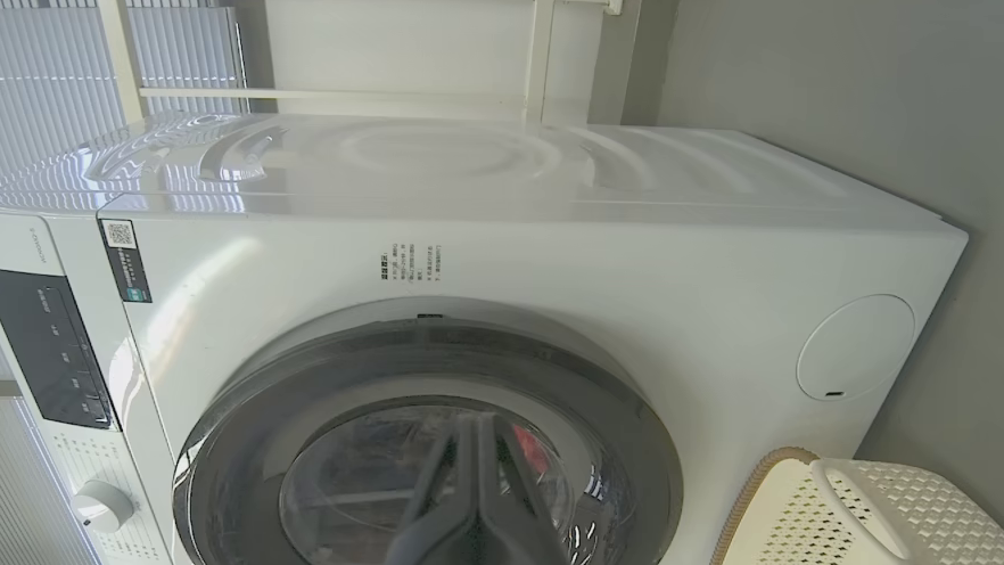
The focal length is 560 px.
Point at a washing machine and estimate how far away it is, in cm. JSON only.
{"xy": [280, 286], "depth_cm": 40.1}
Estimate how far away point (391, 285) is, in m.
0.405
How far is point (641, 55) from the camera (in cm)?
96.5
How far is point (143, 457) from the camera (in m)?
0.497
